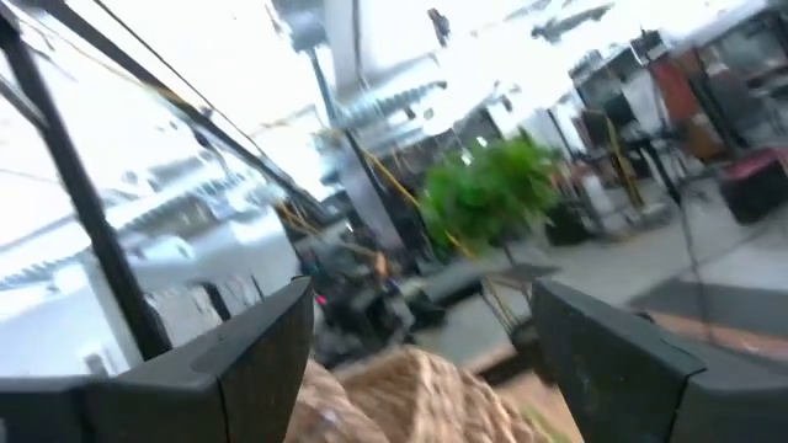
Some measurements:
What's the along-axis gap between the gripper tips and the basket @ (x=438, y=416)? 99mm.
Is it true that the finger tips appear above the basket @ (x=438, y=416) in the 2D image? Yes.
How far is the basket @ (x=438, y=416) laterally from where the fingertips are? Right: 20mm.
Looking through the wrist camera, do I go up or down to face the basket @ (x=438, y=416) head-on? Down.
